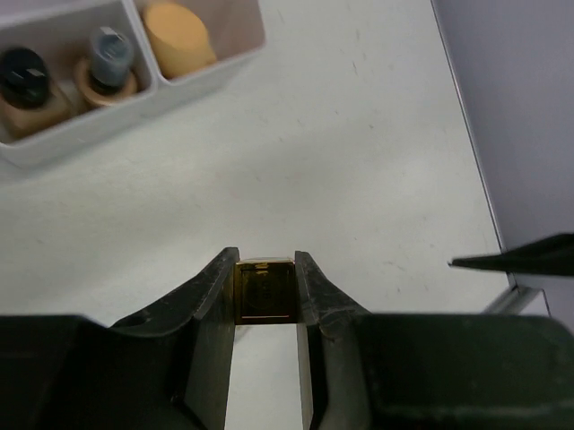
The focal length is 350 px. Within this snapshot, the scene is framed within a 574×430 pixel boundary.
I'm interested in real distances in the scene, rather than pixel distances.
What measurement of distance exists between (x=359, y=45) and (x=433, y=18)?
16.4 centimetres

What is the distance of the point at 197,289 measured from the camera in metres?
0.098

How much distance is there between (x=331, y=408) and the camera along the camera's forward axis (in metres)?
0.063

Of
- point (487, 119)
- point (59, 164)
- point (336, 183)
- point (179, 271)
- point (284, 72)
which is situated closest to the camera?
point (59, 164)

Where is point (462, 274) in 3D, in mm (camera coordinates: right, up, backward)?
(252, -78, -484)

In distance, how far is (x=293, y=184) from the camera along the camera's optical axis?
0.353m

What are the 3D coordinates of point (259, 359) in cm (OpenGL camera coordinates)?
(-1.9, -13.0, -32.2)

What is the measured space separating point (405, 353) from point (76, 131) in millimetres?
229

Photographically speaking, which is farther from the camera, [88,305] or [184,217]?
[184,217]

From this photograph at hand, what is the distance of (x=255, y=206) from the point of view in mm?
330

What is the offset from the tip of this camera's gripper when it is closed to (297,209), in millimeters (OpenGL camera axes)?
(22, 26, -204)

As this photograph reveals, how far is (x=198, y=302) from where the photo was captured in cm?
8.9

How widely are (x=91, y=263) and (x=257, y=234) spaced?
14.0 centimetres

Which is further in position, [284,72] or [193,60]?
[284,72]

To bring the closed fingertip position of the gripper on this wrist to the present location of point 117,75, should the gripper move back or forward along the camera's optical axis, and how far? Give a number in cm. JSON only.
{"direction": "forward", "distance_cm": 4.8}

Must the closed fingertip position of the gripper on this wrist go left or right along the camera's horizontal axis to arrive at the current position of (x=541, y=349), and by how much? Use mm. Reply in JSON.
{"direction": "right", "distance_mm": 29}

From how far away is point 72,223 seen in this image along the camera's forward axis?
0.254 meters

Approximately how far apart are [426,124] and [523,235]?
0.273 m

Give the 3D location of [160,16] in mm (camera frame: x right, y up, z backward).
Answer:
(-74, 125, -216)

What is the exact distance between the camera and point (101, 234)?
10.35 inches

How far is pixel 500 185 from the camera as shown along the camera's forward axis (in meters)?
0.567

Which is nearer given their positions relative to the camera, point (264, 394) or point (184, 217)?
point (184, 217)

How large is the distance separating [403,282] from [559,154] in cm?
30.8

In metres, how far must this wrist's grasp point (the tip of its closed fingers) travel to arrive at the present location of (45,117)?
0.149

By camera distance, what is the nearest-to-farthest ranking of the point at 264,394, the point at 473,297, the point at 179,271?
the point at 179,271
the point at 264,394
the point at 473,297

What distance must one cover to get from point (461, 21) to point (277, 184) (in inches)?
16.83

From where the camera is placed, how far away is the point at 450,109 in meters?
0.496
